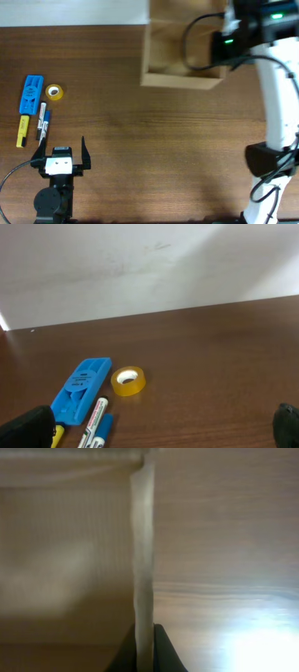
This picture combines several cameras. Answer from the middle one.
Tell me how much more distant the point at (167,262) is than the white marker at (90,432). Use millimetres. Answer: ~268 millimeters
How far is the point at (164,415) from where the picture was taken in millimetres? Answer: ~316 millimeters
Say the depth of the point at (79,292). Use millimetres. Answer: ~641 millimeters
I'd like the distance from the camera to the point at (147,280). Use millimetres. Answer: ~597 millimeters
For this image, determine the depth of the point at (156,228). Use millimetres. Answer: ~532 millimeters
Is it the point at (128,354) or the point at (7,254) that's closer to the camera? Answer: The point at (128,354)
